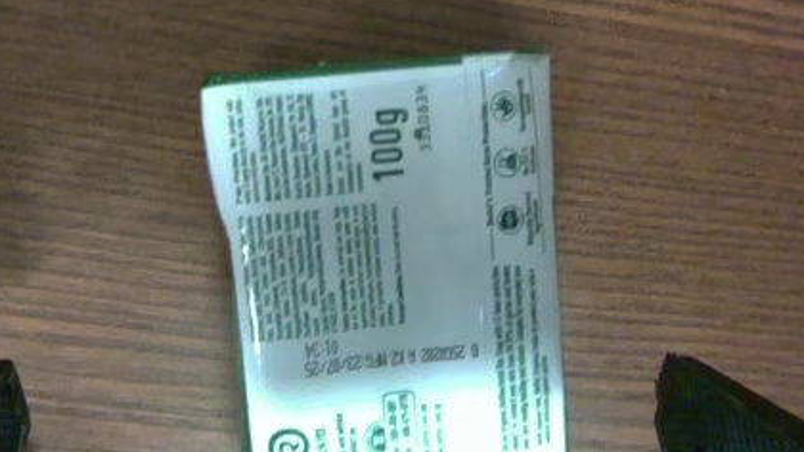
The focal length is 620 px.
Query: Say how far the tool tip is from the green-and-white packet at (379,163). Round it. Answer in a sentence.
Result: The Euclidean distance from the gripper fingertips to the green-and-white packet at (379,163) is 4cm.
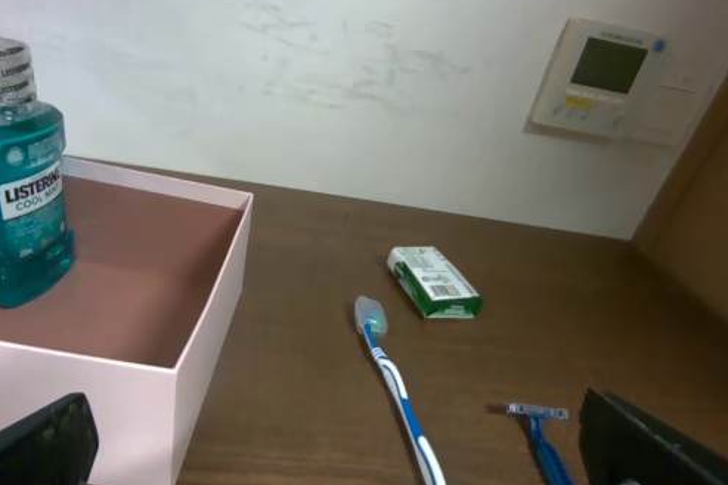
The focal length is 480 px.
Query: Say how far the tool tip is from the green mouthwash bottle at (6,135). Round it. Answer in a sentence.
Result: The Euclidean distance from the gripper fingertips to the green mouthwash bottle at (6,135) is 29cm.
